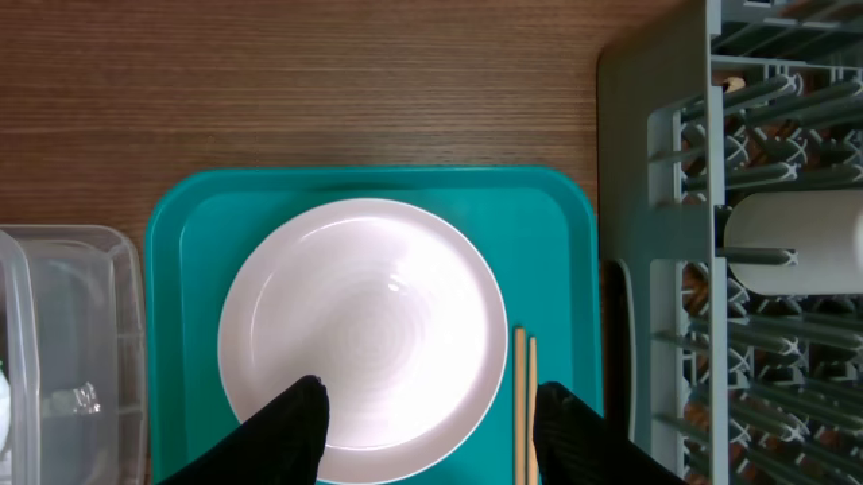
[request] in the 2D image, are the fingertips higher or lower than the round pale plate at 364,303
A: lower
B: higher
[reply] A
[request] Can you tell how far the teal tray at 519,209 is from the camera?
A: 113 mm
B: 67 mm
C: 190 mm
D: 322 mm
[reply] D
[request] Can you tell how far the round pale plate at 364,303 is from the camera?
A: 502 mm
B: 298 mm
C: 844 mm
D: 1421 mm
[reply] B
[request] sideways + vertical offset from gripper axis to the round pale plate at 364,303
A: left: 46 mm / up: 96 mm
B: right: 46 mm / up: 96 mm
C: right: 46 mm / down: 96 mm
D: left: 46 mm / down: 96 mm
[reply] D
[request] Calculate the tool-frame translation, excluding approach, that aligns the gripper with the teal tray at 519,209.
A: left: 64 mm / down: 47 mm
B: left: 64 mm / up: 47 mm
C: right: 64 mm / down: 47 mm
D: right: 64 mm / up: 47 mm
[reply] C
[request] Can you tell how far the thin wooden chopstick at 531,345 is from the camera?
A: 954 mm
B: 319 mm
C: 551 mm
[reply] B
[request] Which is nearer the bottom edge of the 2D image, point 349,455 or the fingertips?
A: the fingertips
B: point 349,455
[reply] B
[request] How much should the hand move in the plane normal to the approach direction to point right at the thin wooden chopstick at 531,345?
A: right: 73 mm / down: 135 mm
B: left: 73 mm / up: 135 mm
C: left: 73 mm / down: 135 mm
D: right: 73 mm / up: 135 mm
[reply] A
